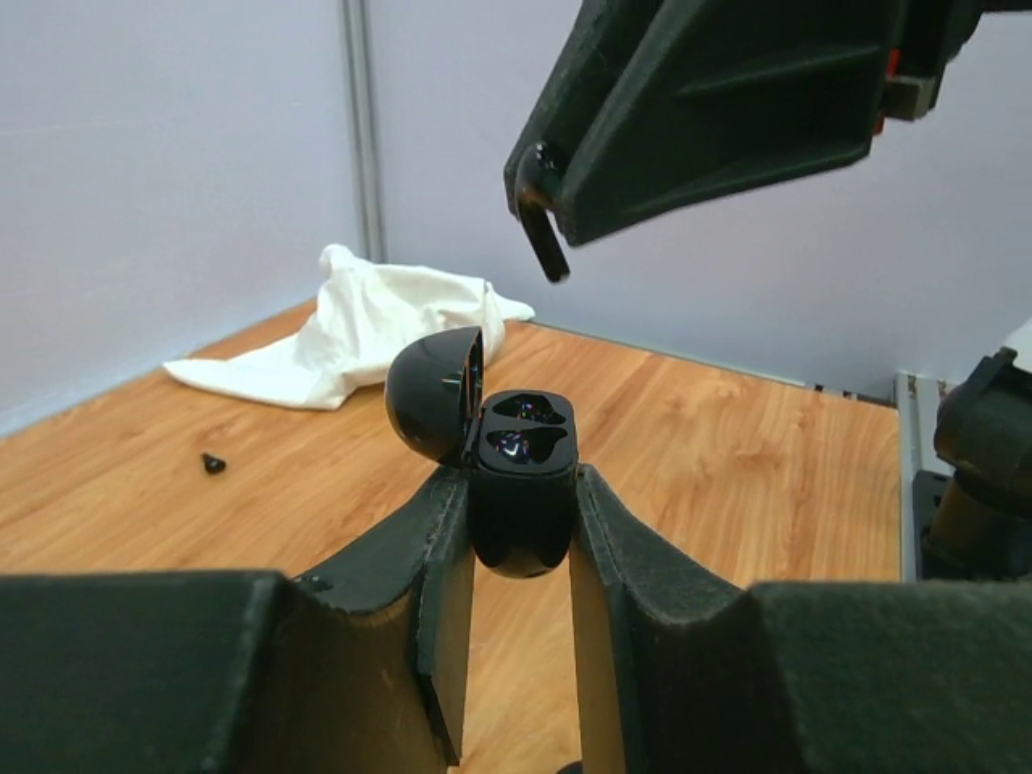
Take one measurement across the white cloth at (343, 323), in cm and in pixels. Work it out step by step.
True size ≈ 32.3 cm
Endpoints: (174, 377), (482, 280)
Size in pixels = √((482 − 174)² + (377 − 280)²) = 323 px
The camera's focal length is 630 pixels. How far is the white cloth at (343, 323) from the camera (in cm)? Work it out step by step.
Depth = focal length × true size ÷ size in pixels = 630 × 32.3 ÷ 323 = 63.0 cm
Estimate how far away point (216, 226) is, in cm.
71.8
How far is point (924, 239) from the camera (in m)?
0.64
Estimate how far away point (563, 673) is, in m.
0.36
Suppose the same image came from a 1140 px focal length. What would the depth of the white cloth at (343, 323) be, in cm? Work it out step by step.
Depth = focal length × true size ÷ size in pixels = 1140 × 32.3 ÷ 323 = 114.0 cm
